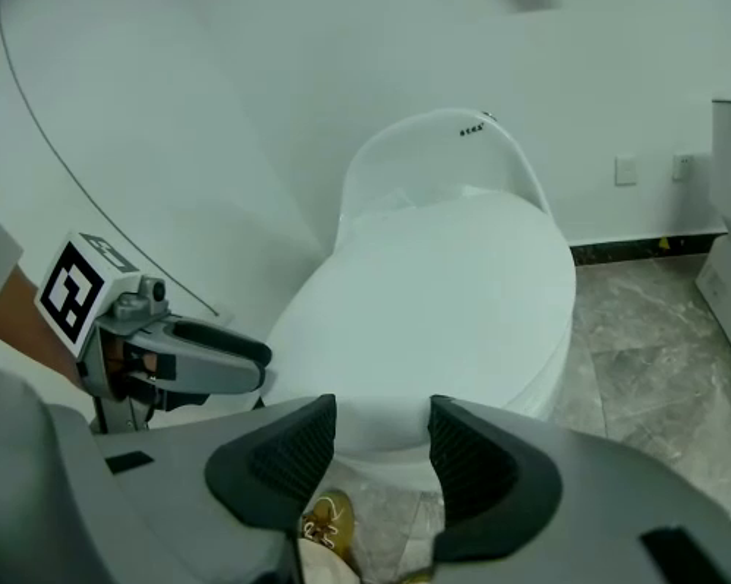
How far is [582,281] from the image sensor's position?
0.577 m

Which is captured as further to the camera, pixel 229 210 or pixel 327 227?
pixel 327 227

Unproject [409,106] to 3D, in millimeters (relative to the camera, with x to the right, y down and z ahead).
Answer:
(128, -579, 554)

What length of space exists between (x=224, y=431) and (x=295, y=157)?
1011mm

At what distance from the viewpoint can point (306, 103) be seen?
2.142 ft

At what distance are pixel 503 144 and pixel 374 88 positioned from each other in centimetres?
50.4

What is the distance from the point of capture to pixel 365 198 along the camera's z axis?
0.487 meters

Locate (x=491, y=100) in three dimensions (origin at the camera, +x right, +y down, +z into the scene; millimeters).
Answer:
(352, -552, 451)

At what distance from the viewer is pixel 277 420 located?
81 mm

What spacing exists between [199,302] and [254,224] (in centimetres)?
37.3

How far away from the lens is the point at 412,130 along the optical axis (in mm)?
389

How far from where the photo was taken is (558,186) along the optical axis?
516mm

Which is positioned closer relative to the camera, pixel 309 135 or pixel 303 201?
pixel 309 135

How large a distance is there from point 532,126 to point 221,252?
1116 mm

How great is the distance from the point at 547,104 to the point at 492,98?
6.31 inches

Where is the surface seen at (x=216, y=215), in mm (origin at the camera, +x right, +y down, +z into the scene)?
(-563, -280, 726)

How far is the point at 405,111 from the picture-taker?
1.879 ft

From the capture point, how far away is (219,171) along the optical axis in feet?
2.355

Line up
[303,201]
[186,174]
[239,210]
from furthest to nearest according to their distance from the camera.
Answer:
[303,201] > [239,210] > [186,174]

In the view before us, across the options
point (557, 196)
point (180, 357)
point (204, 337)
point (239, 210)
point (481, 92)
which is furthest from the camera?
point (239, 210)

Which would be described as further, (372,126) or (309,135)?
(309,135)

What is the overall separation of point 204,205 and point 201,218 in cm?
5.2

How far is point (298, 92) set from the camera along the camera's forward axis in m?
0.632
